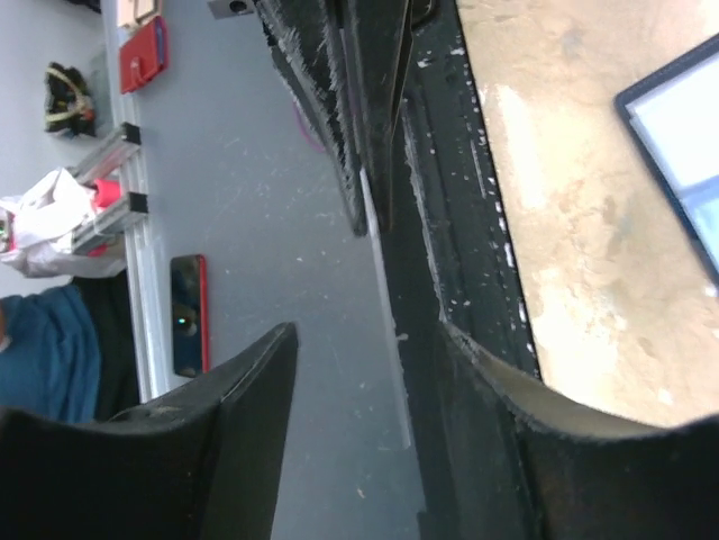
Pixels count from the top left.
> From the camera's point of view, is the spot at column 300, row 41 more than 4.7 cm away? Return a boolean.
true
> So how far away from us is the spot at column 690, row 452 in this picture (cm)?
approximately 3.6 cm
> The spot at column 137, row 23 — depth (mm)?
approximately 635 mm
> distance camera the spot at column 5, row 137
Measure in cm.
approximately 198.3 cm
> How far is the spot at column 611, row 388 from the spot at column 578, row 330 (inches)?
approximately 1.7 in
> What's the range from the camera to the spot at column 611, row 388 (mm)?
approximately 285 mm
